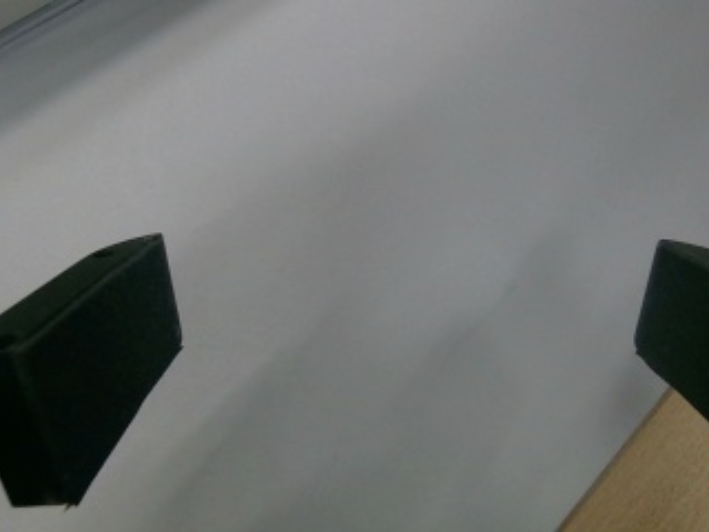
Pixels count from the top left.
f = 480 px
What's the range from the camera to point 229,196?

154 millimetres.

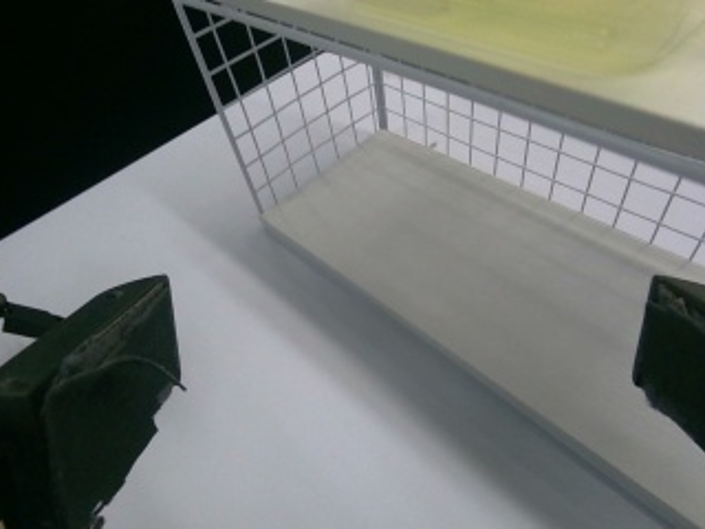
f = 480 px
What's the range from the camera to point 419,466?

268 millimetres.

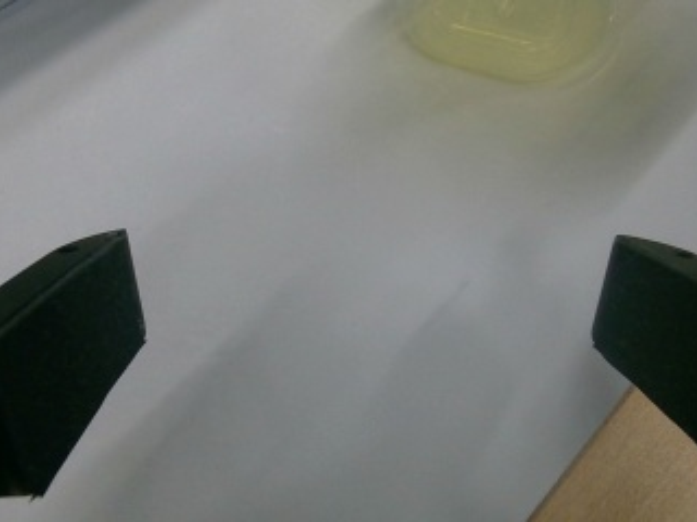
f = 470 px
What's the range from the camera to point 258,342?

123 millimetres.

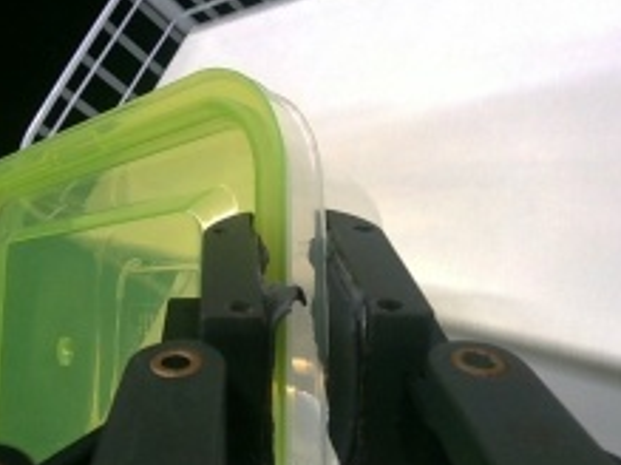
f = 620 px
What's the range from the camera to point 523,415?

68 millimetres.

